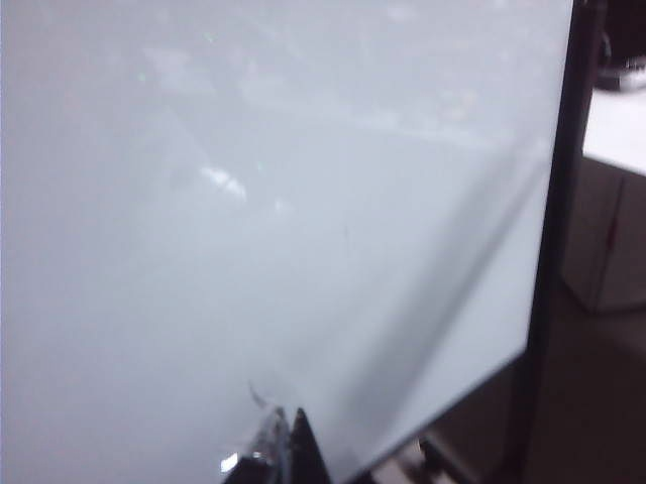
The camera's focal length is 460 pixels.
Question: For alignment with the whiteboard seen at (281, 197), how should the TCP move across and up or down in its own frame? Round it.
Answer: Left 3 cm; down 6 cm.

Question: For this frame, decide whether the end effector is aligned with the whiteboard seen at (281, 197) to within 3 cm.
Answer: Nope.

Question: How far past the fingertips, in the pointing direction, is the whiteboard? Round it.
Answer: ~25 cm.

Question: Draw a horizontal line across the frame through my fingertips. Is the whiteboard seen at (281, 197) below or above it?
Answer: Above.

